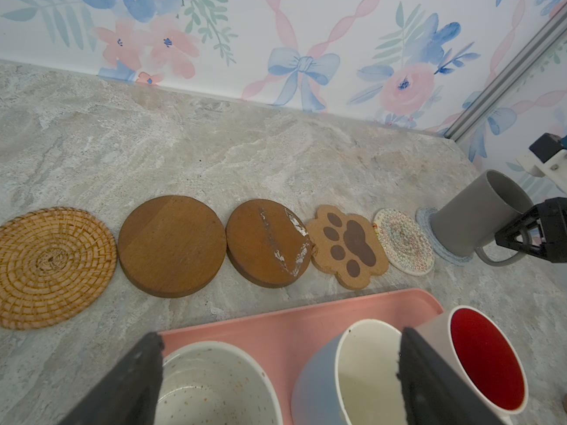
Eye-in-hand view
the grey mug at (469,218) lateral offset from jaws - 28.8 cm right
fingertips to the light-blue mug at (350,382) - 6.7 cm right, 18.6 cm down, 9.5 cm forward
distance from fingertips to the cream woven coaster at (403,240) - 38.5 cm
lateral move to align with the rattan coaster at (40,265) - 20.4 cm left
the light-blue coaster at (450,259) L/R - Right
fingertips → the paw-print coaster at (349,246) - 31.2 cm
TCP to the grey mug at (469,218) along tool axis - 30.2 cm
